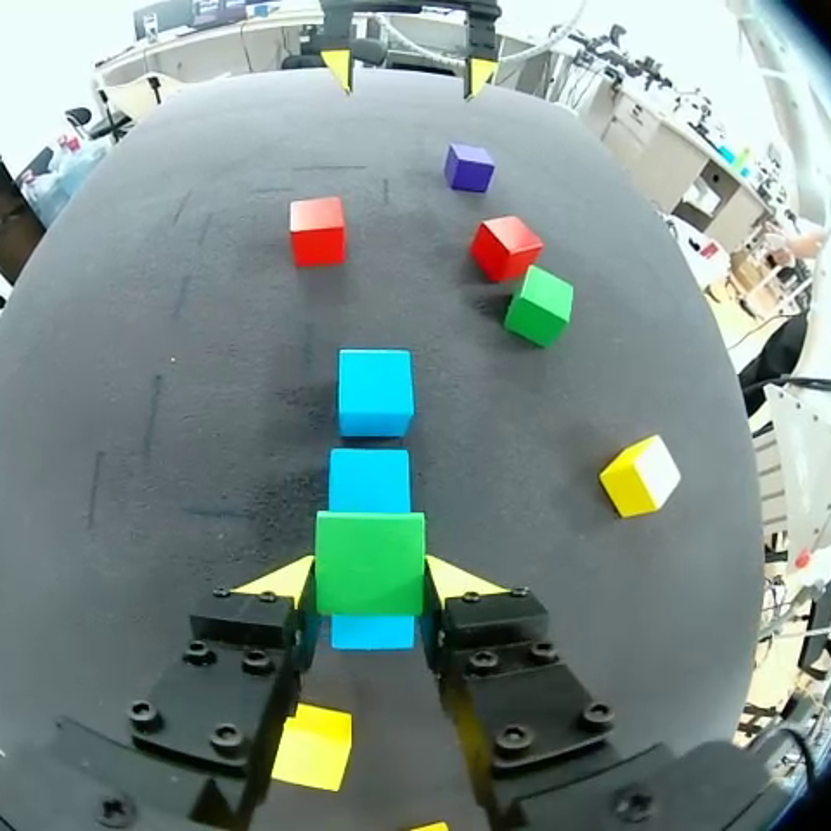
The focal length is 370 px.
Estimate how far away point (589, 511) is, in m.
0.165
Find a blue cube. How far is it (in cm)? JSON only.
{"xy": [376, 376], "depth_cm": 15.0}
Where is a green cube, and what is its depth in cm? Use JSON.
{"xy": [369, 563], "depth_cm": 9.6}
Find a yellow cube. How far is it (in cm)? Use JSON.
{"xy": [641, 476], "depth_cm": 14.2}
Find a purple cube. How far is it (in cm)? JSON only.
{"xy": [468, 172], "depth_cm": 22.6}
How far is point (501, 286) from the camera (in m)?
0.211
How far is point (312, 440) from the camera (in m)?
0.170
